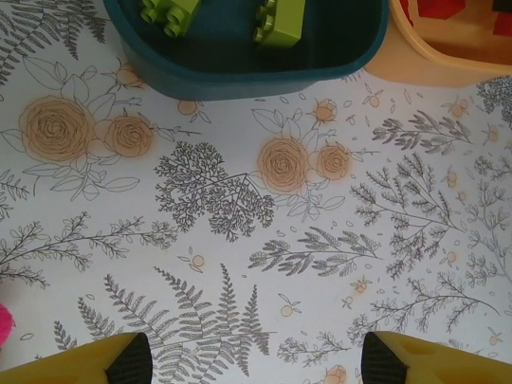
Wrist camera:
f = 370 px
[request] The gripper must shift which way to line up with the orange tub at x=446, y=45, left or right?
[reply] right
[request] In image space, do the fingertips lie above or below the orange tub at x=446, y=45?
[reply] below
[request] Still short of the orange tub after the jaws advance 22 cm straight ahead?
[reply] yes
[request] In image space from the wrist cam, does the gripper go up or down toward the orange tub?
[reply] up
